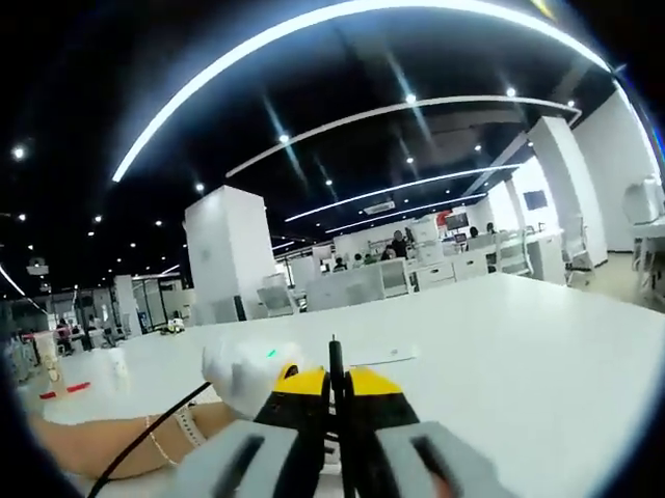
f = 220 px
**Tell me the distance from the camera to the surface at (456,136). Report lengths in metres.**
~3.13 m.

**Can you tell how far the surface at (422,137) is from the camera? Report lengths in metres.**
~3.19 m.

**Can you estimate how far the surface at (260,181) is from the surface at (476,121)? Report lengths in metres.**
~4.11 m.

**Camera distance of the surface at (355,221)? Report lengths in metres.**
~5.40 m.

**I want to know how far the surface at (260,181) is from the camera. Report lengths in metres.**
~3.72 m.

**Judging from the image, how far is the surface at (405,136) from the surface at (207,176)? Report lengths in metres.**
~3.42 m.

